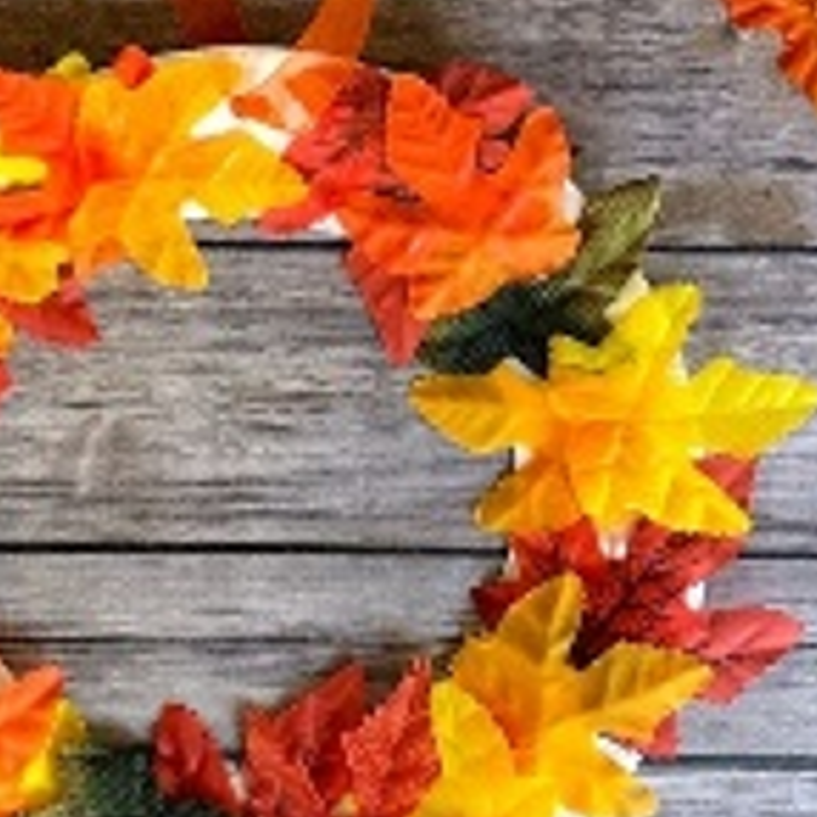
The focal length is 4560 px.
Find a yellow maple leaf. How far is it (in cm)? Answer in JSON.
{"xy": [618, 427], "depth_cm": 104.2}
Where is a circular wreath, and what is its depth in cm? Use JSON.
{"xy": [324, 761], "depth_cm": 107.2}
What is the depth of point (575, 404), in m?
1.042
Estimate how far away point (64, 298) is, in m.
1.057
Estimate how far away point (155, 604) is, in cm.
109.2
